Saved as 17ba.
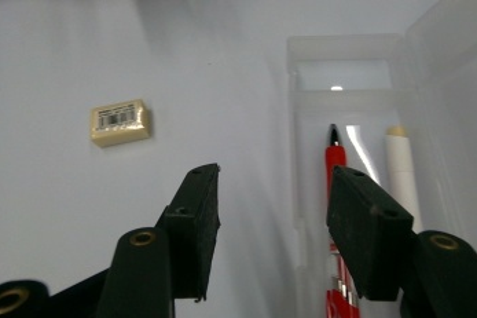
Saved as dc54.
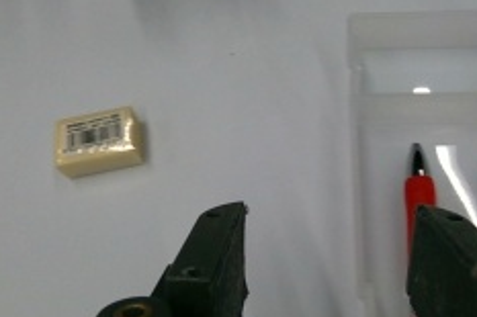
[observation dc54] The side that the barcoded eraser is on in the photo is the left.
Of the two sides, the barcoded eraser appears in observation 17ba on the left.
